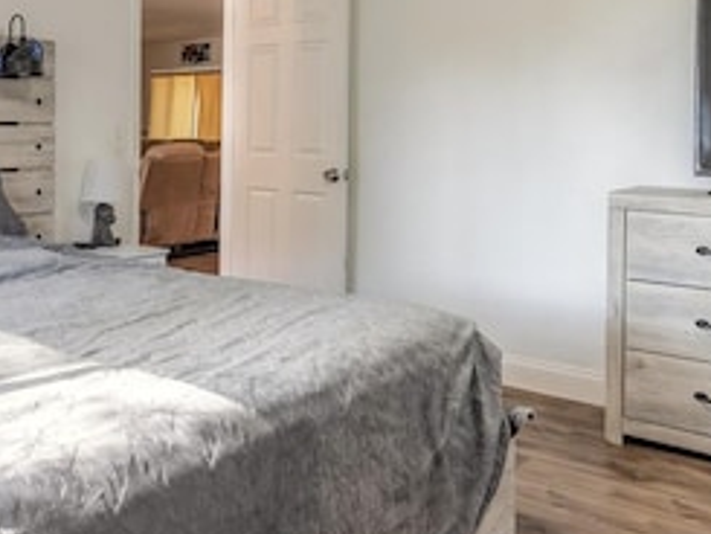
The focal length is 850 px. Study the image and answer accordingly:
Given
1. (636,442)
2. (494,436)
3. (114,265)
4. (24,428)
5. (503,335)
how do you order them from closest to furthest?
(24,428), (494,436), (114,265), (636,442), (503,335)

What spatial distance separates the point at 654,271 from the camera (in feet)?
11.2

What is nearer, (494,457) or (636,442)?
(494,457)

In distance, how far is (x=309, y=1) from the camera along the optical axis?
449 centimetres

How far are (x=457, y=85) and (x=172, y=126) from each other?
6.20m

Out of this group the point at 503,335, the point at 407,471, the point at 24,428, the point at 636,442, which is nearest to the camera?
the point at 24,428

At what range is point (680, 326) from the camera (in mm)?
3412

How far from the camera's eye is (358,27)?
14.8 ft

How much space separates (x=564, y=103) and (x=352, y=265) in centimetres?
140

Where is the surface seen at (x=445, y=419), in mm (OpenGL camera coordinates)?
(196, -350, -2210)

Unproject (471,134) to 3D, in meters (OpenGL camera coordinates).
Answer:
(0.54, 0.66, -4.25)

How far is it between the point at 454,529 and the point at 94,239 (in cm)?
223

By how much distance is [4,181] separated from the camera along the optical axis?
3.46 meters

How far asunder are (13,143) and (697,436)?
2873mm

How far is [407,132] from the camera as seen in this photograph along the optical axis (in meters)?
4.43

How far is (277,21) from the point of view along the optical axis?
463 centimetres

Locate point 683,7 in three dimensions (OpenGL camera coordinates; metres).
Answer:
(1.32, 1.08, -3.67)

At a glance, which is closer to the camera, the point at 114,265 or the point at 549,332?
the point at 114,265

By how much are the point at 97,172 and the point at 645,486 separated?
2441 millimetres

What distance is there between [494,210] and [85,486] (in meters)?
3.22

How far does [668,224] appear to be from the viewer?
337cm

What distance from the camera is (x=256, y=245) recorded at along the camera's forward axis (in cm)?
485

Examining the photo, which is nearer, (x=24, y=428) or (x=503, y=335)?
(x=24, y=428)
